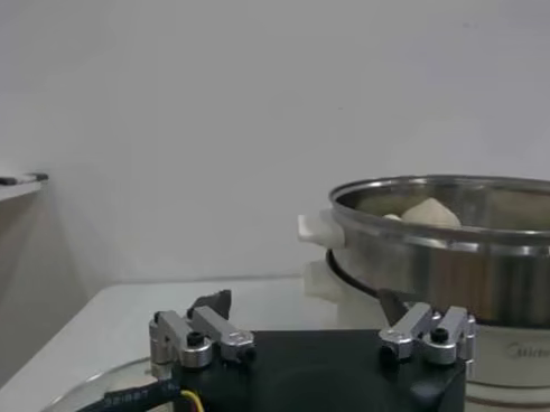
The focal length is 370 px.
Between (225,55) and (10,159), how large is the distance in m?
0.436

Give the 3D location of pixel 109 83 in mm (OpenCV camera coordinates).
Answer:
(-290, -215, 653)

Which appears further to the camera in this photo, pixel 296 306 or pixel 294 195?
pixel 294 195

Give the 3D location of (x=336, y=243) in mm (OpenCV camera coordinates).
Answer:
(61, 37, 363)

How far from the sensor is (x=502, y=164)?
691 mm

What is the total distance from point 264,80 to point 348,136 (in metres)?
0.182

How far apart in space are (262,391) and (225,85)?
59.7cm

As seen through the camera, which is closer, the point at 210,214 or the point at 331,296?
the point at 331,296

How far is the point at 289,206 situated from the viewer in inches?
27.82

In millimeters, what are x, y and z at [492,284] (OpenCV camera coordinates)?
(160, 58, 263)

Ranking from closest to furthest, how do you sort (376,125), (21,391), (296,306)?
(21,391) → (296,306) → (376,125)

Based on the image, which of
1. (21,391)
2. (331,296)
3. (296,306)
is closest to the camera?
(331,296)

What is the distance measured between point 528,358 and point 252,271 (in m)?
0.521

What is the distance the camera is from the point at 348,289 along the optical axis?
13.78 inches

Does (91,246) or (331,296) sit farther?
(91,246)

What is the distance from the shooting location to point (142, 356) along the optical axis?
0.500 meters

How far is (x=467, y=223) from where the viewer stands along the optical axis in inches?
18.96

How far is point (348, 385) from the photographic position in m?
0.136

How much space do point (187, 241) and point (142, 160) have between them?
0.565 ft

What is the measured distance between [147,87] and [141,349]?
1.422 ft

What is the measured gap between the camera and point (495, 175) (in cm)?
69.6

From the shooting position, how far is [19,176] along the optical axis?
0.674m

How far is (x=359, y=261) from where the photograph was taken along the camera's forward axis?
13.38 inches
